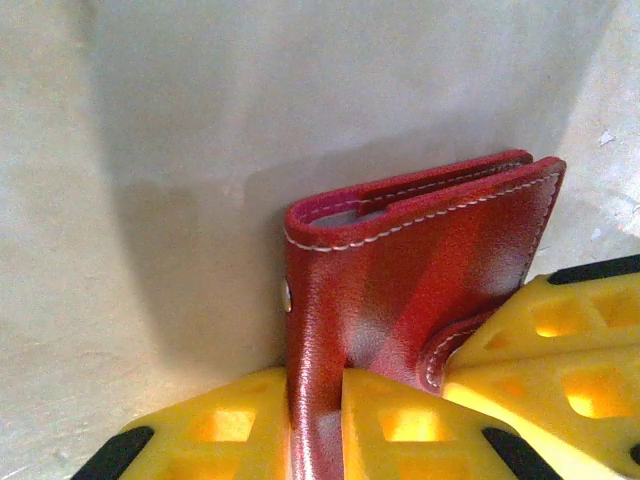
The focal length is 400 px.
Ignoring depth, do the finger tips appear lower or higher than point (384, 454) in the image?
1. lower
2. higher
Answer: 2.
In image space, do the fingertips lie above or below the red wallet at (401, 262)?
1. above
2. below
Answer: 2.
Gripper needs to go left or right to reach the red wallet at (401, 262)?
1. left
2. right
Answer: 2.
